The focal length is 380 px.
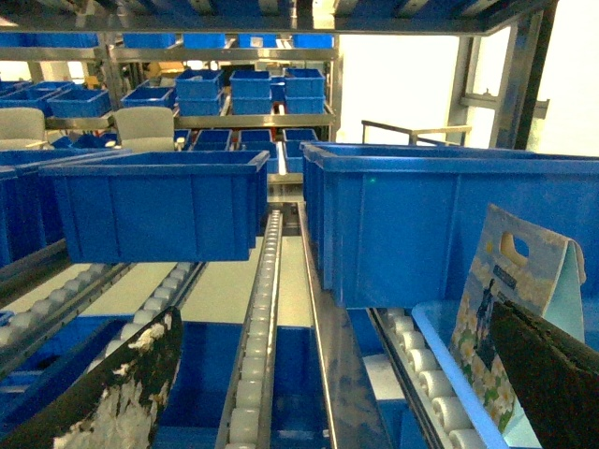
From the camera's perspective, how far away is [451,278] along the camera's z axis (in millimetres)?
421

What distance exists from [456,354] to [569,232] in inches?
8.01

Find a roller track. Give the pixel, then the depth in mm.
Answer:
[258, 355], 395 mm

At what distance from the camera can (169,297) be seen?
540 millimetres

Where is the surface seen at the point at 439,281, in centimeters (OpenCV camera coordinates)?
(14.6, 5.4, 42.1)

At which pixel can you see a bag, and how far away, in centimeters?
(482,281), 32.1 centimeters

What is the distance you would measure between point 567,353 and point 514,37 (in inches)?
37.56

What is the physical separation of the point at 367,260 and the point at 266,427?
192 mm

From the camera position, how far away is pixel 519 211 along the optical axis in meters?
0.405

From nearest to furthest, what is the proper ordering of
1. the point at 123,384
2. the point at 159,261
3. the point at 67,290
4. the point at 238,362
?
1. the point at 123,384
2. the point at 238,362
3. the point at 67,290
4. the point at 159,261

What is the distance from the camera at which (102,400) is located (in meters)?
0.067

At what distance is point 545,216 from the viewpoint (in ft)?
1.343

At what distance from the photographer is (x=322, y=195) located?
467 mm

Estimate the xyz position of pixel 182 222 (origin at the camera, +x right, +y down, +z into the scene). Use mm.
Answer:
(-213, -18, 635)

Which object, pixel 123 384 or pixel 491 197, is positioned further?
pixel 491 197

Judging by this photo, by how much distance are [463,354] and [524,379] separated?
10.80 inches

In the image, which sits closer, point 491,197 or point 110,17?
point 491,197

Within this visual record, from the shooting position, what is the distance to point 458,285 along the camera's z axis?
1.393 feet

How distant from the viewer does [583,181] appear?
404 mm
